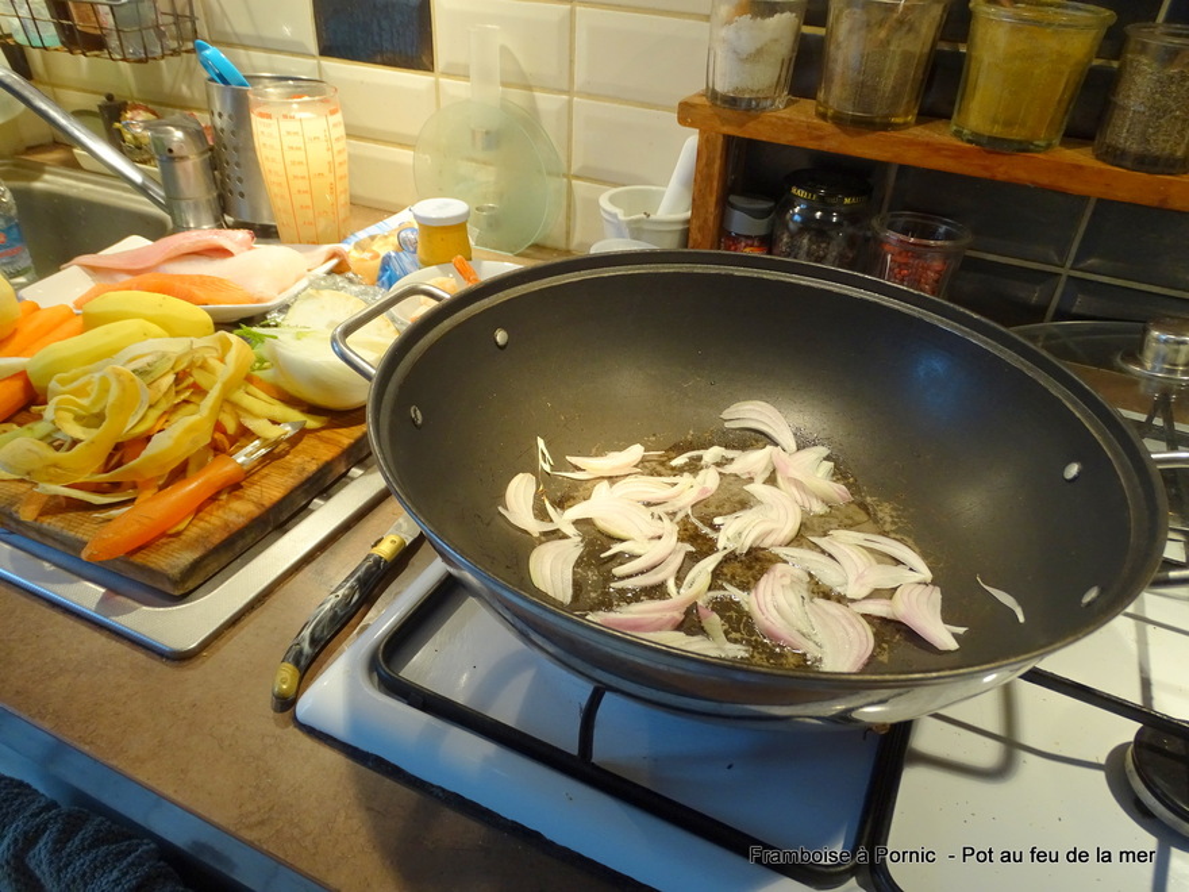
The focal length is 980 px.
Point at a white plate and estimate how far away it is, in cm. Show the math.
Pixel: (83, 281)
Endpoints: (20, 289), (329, 270)
Span in the image = sqrt((329 - 20)^2 + (289 - 270)^2) = 310 px
True span: about 26.2 cm
Distance from the camera = focal length * true span / span in the image = 980 * 26.2 / 310 = 82.8 cm
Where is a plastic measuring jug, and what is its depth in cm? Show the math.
Pixel: (303, 158)
Endpoints: (287, 79), (320, 243)
Span in the image = sqrt((320 - 287)^2 + (243 - 79)^2) = 167 px
True span: about 15.4 cm
Distance from the camera = focal length * true span / span in the image = 980 * 15.4 / 167 = 90.4 cm
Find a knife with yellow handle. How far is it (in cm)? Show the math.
Pixel: (177, 500)
Endpoints: (83, 557), (304, 422)
Span in the image = sqrt((304 - 83)^2 + (557 - 422)^2) = 259 px
True span: about 16.2 cm
Distance from the camera = focal length * true span / span in the image = 980 * 16.2 / 259 = 61.3 cm
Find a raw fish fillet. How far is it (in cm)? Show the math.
Pixel: (243, 269)
Endpoints: (92, 277), (343, 256)
Span in the image = sqrt((343 - 92)^2 + (277 - 256)^2) = 252 px
True span: about 21.7 cm
Distance from the camera = focal length * true span / span in the image = 980 * 21.7 / 252 = 84.4 cm
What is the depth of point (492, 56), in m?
0.86
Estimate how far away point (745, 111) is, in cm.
71.8
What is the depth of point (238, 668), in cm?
56.2
